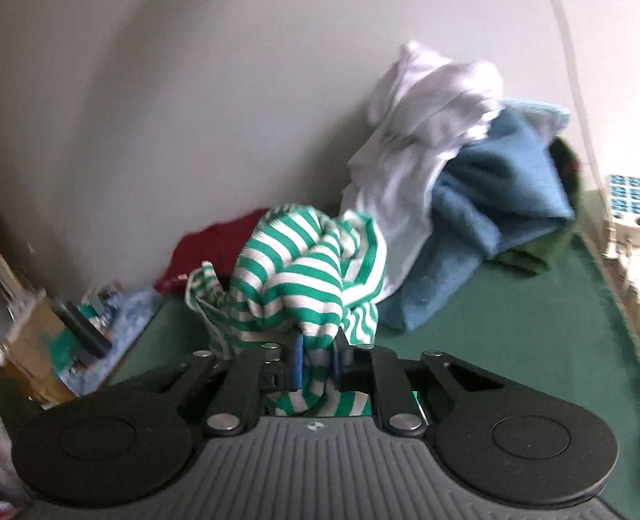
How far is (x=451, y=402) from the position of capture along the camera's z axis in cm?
6.3

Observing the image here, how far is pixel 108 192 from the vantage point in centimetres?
78.4

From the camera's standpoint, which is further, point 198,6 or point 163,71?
point 163,71

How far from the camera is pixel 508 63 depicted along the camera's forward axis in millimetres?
373

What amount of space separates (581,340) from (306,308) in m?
0.23

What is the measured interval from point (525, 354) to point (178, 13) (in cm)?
77.0

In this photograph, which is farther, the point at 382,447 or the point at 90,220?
the point at 90,220

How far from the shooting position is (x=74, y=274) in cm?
118.8

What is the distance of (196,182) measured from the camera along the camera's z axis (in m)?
0.70

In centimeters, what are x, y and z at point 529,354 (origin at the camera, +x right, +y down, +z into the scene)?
(17.4, 7.9, 20.6)

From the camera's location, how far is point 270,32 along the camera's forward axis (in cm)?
44.4

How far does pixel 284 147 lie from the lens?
1.960ft

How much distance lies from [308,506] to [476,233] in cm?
31.9

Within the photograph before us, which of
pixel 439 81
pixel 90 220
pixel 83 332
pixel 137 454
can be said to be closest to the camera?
pixel 137 454

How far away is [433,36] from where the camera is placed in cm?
38.8

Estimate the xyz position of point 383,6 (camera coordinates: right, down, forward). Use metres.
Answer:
(0.104, -0.418, 0.376)

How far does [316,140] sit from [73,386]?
94.0 cm

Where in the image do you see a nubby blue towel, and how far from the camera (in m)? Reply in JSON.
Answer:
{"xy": [483, 210], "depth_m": 0.304}

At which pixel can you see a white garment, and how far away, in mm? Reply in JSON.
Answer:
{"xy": [421, 144], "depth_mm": 309}
